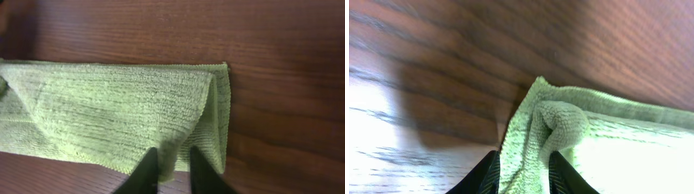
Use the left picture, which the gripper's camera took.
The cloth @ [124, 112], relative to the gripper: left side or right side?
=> Easy: left.
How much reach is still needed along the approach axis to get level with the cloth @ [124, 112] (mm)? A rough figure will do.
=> I'd say 65 millimetres.
